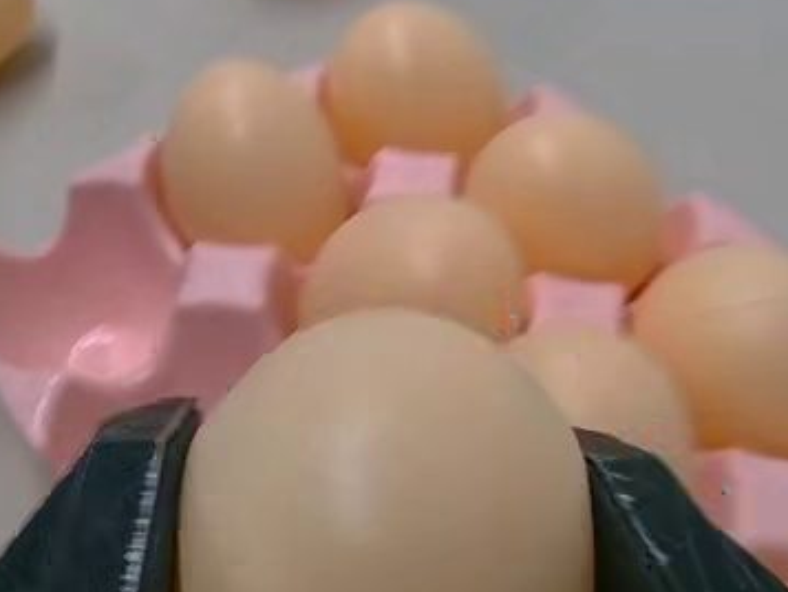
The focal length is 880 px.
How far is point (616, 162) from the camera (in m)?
0.17
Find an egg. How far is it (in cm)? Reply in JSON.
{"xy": [382, 553], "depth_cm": 6.5}
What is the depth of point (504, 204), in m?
0.17
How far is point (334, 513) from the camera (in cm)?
6.7
